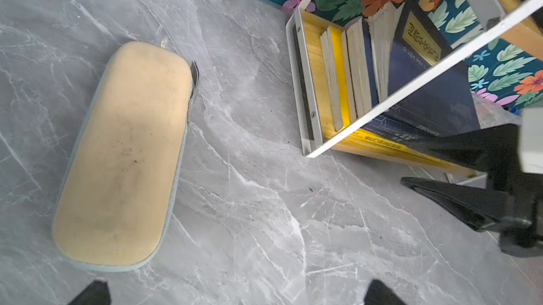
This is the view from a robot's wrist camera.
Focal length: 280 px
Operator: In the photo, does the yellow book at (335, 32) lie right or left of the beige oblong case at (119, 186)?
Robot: right
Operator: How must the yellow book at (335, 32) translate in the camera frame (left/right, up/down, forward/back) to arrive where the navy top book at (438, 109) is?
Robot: 11.7 cm right, 9.9 cm down, 3.0 cm back
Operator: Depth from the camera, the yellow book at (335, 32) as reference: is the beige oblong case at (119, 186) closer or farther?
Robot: closer
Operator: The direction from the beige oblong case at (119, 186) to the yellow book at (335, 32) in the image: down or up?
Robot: up
